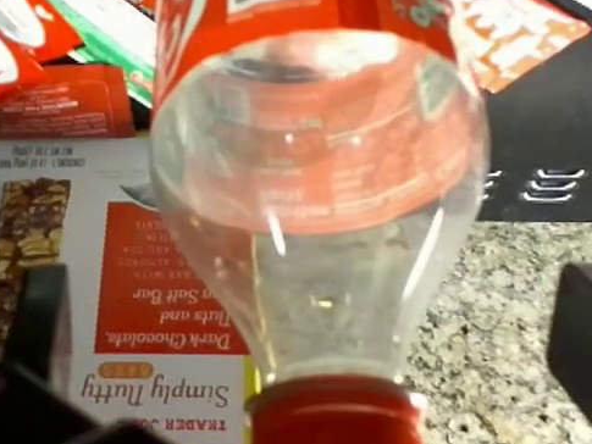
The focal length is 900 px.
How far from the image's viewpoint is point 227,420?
0.335 metres

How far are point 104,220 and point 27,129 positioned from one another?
0.198ft

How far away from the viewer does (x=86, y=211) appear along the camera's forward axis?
38.3 centimetres

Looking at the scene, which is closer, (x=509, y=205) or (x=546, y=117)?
(x=546, y=117)

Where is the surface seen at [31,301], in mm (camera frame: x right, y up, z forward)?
(-41, -13, 135)

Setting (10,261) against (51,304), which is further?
(10,261)

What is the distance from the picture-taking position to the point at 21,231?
1.234ft

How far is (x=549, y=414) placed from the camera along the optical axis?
53.6 centimetres

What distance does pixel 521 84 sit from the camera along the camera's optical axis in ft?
1.310

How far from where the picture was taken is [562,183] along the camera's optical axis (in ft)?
1.533

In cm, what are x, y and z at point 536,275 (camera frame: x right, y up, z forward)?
(14.5, -3.3, 58.6)

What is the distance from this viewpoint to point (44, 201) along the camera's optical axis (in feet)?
1.265

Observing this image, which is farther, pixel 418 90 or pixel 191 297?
pixel 191 297

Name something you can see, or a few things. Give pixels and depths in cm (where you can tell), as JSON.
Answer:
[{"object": "snack bar box", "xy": [155, 294], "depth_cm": 36.2}, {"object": "red cap", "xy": [338, 437]}]

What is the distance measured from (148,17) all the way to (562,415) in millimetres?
337

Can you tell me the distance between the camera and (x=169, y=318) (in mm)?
356

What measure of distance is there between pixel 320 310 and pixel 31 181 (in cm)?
26.4

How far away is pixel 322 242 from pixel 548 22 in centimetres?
24.1
